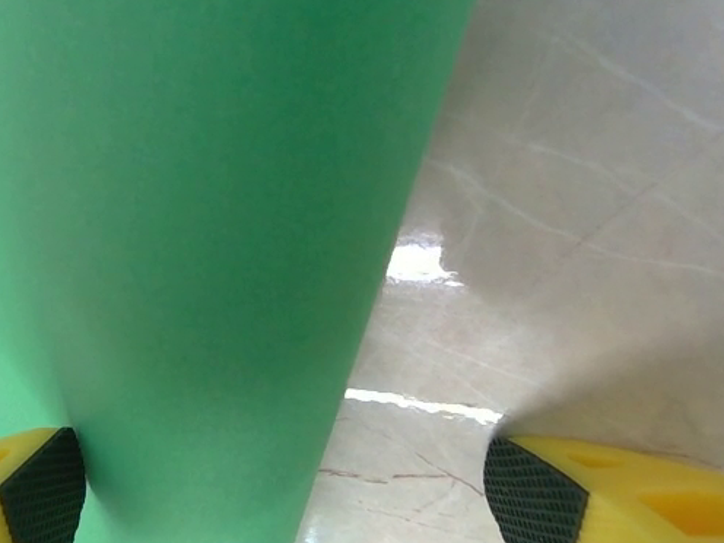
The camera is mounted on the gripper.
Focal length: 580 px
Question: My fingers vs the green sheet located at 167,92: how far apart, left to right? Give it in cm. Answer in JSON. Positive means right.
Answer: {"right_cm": -1.5}

